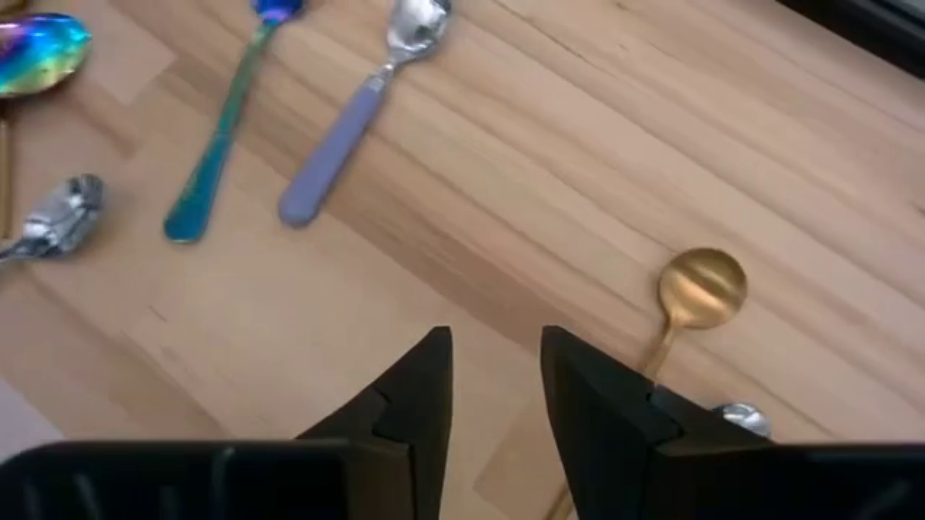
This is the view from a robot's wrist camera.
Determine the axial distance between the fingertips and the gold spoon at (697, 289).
Approx. 11.1 cm
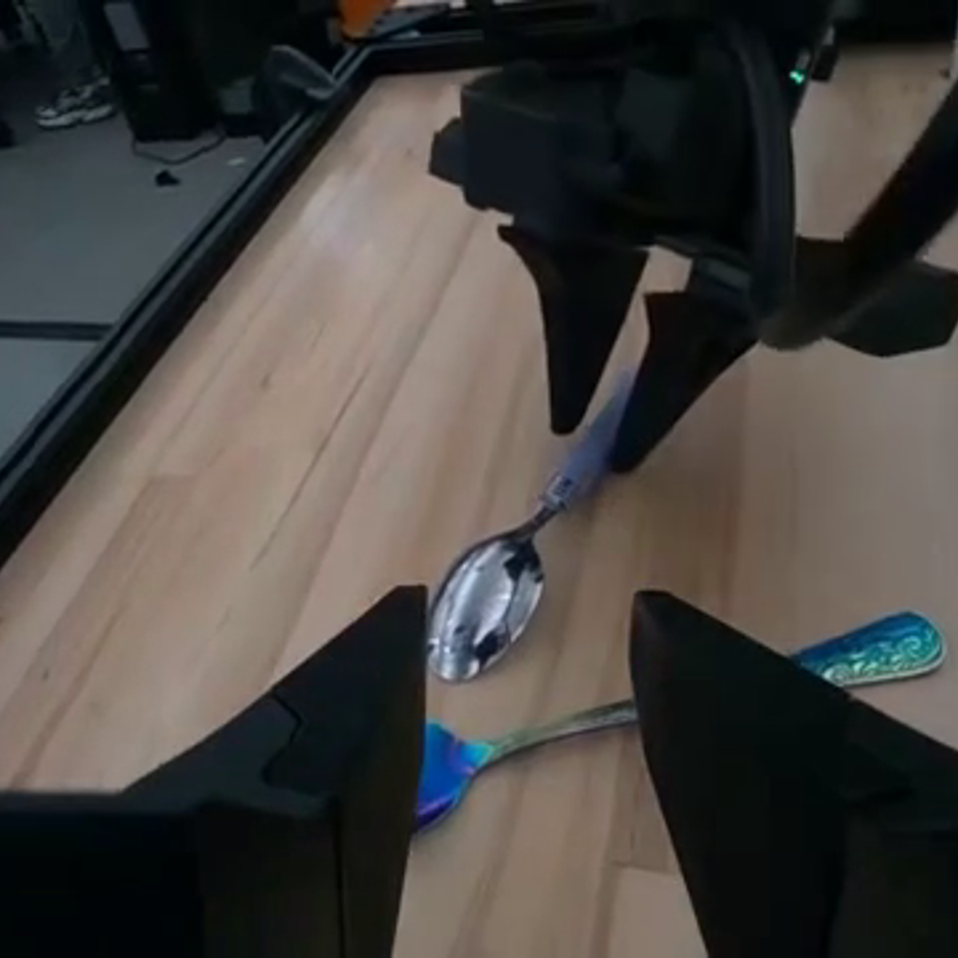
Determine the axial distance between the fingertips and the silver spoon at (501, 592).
Approx. 15.9 cm
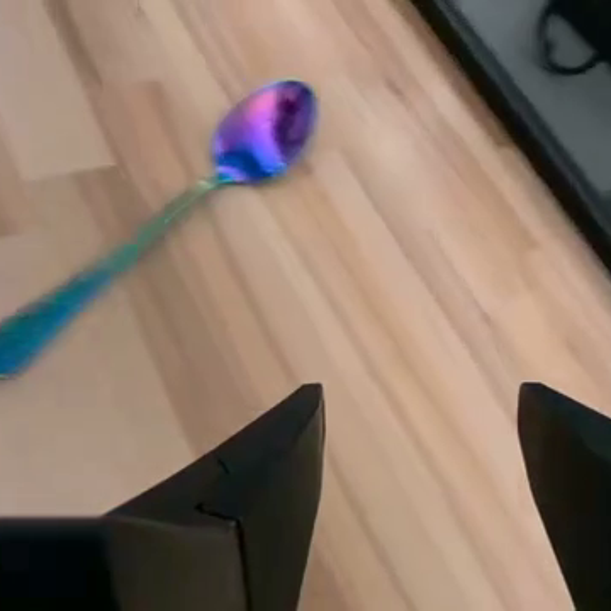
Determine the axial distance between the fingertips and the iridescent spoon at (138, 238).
Approx. 15.4 cm
